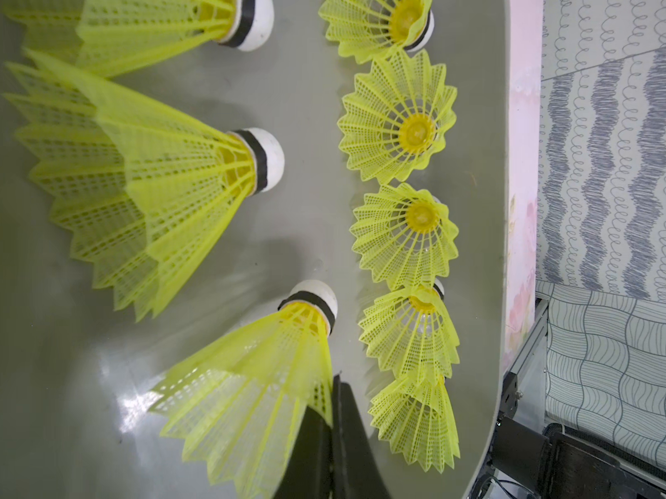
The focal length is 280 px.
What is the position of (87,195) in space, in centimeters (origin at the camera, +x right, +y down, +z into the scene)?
(-8.4, -1.7, 9.4)

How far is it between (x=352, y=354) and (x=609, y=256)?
54.5 centimetres

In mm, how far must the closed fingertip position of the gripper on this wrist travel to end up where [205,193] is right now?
74

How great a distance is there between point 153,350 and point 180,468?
56 mm

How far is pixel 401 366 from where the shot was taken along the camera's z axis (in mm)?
201

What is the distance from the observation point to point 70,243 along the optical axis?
0.306 ft

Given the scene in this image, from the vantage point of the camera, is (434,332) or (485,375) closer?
(434,332)

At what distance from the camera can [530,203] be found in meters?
0.442

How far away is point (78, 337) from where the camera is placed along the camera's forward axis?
9.7cm

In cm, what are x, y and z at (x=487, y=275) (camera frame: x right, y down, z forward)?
(11.9, 1.8, 21.7)

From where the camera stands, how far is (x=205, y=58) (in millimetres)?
115

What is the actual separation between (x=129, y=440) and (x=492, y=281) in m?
0.233

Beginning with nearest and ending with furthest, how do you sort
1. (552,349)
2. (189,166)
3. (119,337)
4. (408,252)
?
(189,166)
(119,337)
(408,252)
(552,349)

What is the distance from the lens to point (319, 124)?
0.510ft

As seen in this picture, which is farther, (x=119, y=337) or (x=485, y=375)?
(x=485, y=375)

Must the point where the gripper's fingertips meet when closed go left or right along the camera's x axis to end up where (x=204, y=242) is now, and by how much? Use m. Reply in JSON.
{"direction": "left", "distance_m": 0.037}

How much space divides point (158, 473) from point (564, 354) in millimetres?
737

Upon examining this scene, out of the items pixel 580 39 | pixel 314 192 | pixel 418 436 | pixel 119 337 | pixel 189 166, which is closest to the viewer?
pixel 189 166

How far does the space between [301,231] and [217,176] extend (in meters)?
0.075

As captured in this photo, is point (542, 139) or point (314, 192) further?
point (542, 139)

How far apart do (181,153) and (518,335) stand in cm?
54.9

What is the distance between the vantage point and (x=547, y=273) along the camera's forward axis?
566 mm

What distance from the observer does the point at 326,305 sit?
12.9cm

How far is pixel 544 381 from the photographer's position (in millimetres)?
611

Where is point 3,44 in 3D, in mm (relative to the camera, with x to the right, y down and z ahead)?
(-94, -55, 77)

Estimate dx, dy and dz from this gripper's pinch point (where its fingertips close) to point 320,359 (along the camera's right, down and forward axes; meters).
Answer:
(-0.004, -0.010, 0.007)

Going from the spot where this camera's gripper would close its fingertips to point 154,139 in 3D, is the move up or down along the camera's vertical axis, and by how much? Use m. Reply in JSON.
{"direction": "up", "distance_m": 0.072}
